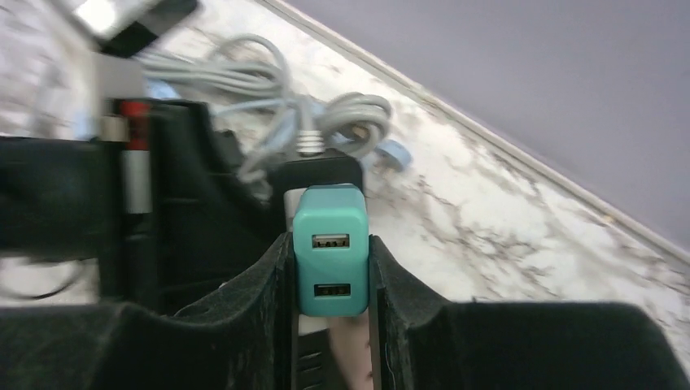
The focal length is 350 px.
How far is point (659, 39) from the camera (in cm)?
25.5
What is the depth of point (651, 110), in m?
0.30
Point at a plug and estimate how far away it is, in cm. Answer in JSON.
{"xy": [331, 218], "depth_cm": 11.8}
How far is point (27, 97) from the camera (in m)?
0.39
